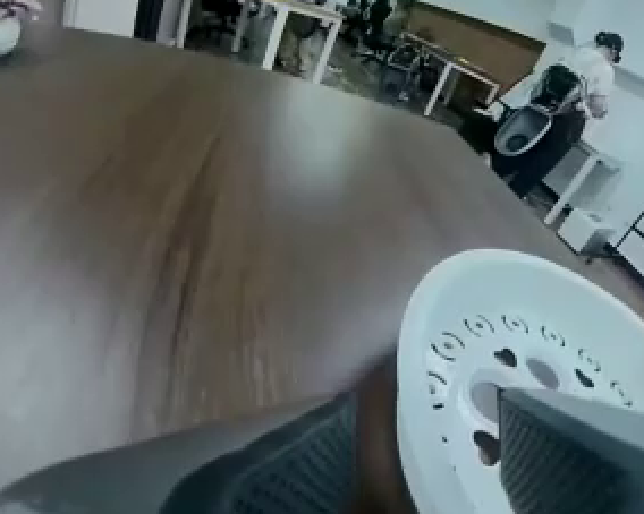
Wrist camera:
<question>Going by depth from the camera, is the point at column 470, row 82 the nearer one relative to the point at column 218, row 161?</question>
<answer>No.</answer>
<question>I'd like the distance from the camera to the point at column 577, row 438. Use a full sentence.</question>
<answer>The distance between the lens and the point at column 577, row 438 is 0.06 m.</answer>
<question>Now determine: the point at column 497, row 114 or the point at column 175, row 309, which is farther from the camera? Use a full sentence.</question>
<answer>Ranking the point at column 497, row 114 and the point at column 175, row 309 by depth, the farther comes out as the point at column 497, row 114.</answer>
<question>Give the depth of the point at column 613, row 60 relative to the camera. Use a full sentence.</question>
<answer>Looking through the camera, the point at column 613, row 60 is about 1.57 m away.</answer>
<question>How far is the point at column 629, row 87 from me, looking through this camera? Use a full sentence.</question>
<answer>Looking through the camera, the point at column 629, row 87 is about 1.85 m away.</answer>
